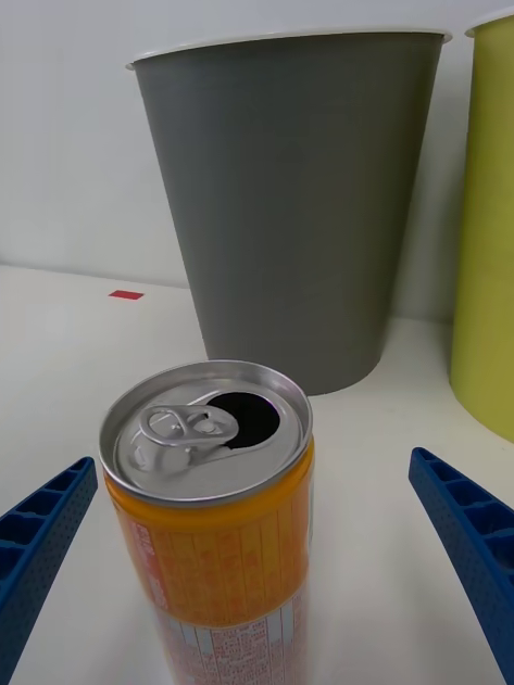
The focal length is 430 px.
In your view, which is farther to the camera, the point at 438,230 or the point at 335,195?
the point at 438,230

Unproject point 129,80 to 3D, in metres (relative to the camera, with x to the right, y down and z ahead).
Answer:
(-0.134, -0.276, 0.444)

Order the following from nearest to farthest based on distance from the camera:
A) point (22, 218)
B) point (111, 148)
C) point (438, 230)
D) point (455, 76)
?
point (455, 76), point (438, 230), point (111, 148), point (22, 218)

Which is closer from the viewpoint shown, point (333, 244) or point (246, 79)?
point (246, 79)

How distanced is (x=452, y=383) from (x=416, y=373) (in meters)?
0.031

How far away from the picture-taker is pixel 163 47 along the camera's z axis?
41.4 centimetres

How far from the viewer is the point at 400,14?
33.0 centimetres

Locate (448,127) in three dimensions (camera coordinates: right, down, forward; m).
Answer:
(0.158, -0.178, 0.352)

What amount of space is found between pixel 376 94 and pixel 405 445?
20.7cm

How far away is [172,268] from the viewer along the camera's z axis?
0.538 metres

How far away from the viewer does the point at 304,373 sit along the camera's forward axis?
1.043ft

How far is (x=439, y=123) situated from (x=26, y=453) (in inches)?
16.08

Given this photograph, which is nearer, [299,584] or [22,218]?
[299,584]

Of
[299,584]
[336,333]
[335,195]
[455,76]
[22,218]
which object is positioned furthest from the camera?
[22,218]

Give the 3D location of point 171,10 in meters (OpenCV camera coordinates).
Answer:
(-0.081, -0.313, 0.396)

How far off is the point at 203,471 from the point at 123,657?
5.63 inches

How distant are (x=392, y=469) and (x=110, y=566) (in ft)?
0.548

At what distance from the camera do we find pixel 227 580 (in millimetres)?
94

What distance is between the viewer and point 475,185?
0.800 feet

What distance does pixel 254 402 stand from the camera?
11.0cm

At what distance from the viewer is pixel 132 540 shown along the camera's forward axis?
0.096 m

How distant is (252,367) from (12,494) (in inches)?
8.60

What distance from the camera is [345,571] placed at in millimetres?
204
